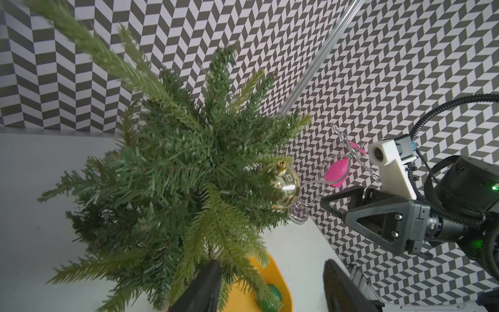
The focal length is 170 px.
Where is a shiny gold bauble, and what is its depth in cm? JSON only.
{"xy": [286, 182], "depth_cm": 20.7}
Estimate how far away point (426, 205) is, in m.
0.213
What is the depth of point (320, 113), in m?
0.756
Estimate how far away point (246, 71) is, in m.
0.571
